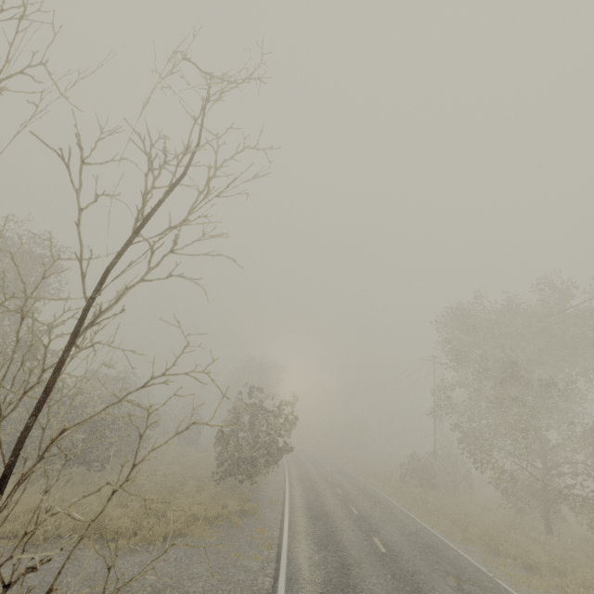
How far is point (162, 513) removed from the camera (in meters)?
12.4

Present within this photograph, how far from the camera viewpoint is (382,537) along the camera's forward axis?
40.3 feet

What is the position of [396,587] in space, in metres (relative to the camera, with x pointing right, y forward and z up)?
(2.81, 8.37, -8.17)

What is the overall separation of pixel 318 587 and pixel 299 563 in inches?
57.1

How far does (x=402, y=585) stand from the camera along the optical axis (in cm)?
851

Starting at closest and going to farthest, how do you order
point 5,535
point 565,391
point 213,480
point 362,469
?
point 5,535 < point 565,391 < point 213,480 < point 362,469

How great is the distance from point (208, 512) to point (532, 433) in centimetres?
1565

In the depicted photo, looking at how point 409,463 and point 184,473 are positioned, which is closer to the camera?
point 184,473

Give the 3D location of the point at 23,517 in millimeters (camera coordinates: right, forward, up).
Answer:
(-9433, 10250, -7607)

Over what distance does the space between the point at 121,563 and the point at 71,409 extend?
11.2 metres

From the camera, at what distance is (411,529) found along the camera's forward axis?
14.2 meters

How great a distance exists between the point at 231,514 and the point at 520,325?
18682 millimetres

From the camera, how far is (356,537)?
39.0 ft

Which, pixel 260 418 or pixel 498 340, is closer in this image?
pixel 260 418

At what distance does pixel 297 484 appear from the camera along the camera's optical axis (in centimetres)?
2162

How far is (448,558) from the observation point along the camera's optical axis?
11203 millimetres

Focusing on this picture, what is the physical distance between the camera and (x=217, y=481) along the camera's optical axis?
18656mm

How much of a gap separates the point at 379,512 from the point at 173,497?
1089 centimetres

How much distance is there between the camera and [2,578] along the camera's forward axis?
261cm

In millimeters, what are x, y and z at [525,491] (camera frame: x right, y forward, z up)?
(16333, 21203, -13881)

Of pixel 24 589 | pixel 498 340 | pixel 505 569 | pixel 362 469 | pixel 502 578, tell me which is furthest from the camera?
pixel 362 469

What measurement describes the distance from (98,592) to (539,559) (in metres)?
15.4

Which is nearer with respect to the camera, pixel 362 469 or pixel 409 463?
pixel 409 463
